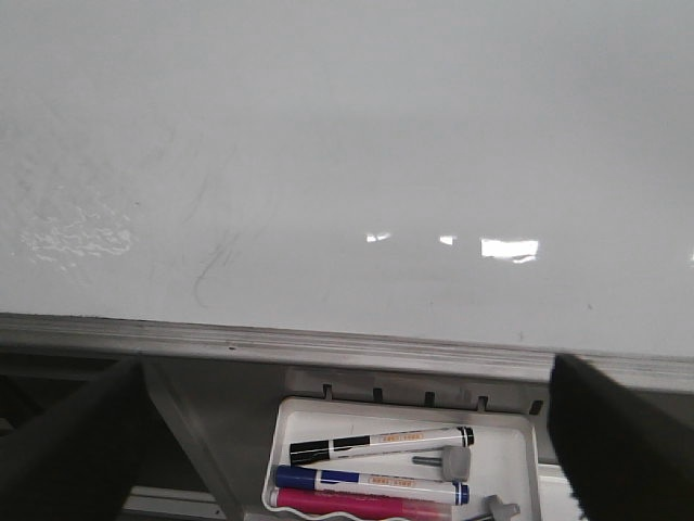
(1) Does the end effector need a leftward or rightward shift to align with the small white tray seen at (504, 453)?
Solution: Right
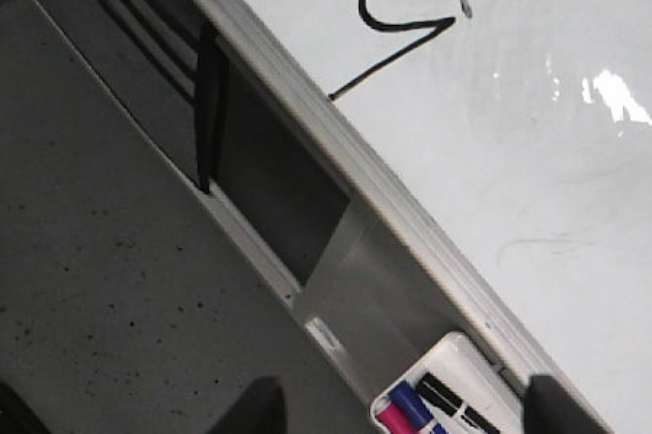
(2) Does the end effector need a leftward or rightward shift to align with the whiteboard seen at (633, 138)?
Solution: Right
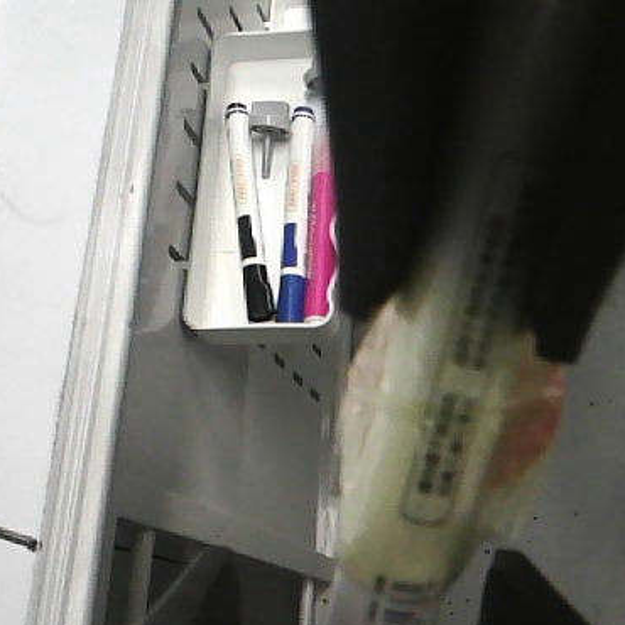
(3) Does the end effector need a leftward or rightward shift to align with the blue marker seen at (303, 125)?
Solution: Left
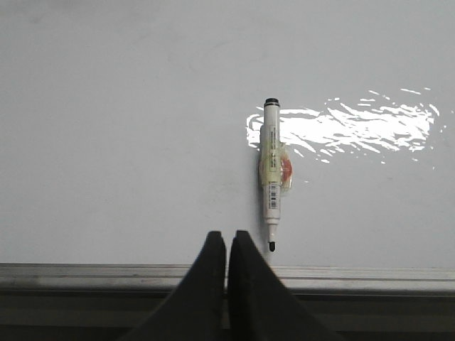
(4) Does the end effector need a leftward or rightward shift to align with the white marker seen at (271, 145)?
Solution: Right
